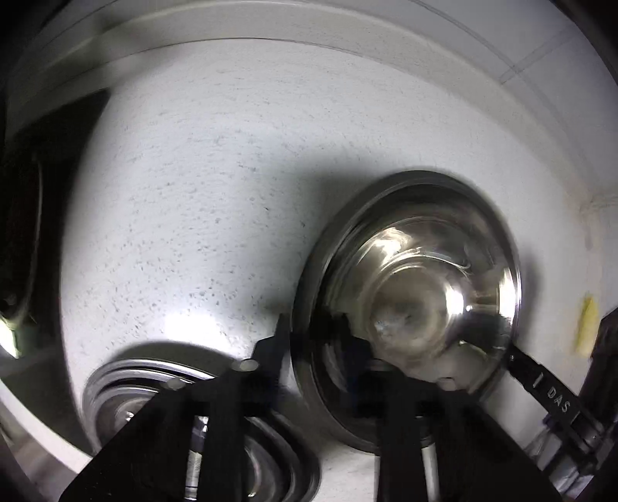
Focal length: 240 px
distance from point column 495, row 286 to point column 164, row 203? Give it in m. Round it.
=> approx. 0.26 m
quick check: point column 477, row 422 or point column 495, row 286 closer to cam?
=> point column 477, row 422
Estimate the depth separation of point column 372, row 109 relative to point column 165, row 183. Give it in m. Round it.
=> approx. 0.04 m
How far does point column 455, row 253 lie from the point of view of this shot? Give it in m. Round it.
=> approx. 0.16 m
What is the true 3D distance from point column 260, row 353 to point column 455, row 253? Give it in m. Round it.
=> approx. 0.15 m
